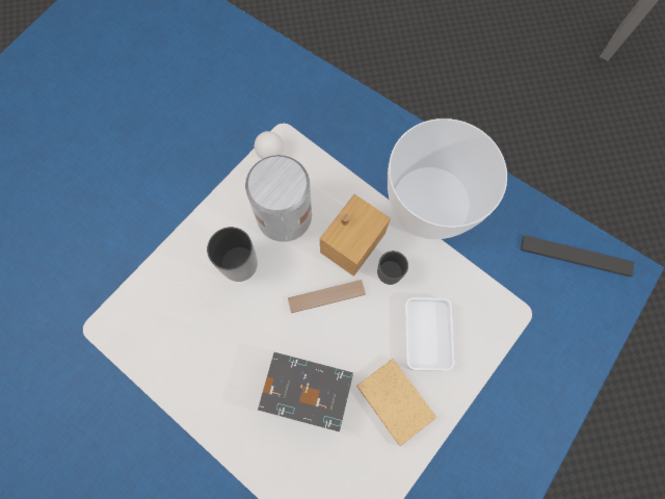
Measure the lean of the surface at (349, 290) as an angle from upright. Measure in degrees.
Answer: Around 90 deg
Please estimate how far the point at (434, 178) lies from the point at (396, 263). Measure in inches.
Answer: Around 5 inches
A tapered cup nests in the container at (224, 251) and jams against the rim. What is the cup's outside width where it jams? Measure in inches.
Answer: Around 2 inches
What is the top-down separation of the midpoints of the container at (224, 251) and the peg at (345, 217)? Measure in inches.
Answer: Around 6 inches
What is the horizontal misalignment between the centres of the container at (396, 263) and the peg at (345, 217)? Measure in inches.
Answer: Around 3 inches
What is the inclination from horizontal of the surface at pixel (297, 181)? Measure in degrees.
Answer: Around 0 deg
